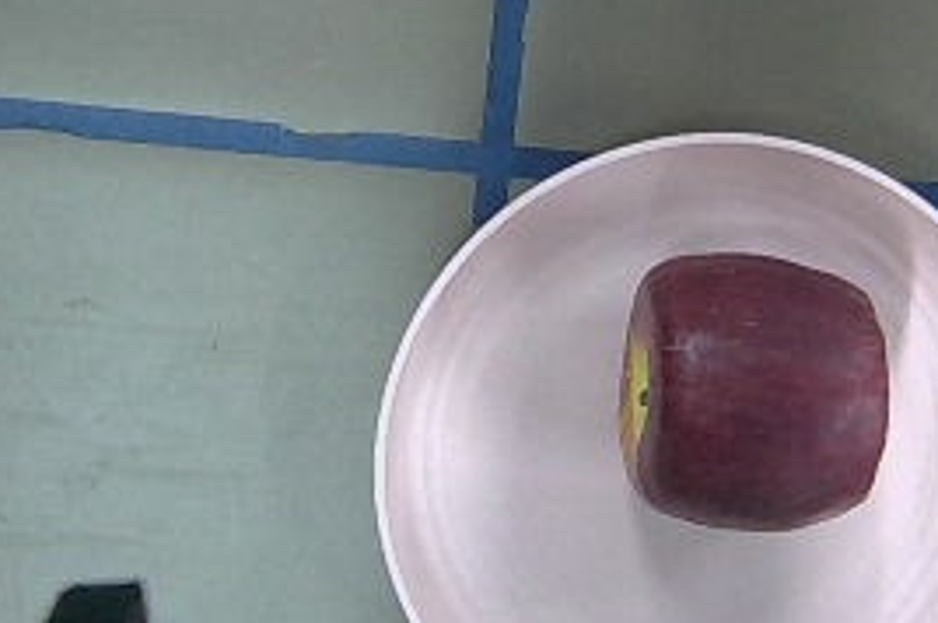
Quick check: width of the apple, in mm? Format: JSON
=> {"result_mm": 69}
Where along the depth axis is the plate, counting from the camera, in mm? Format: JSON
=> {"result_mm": 483}
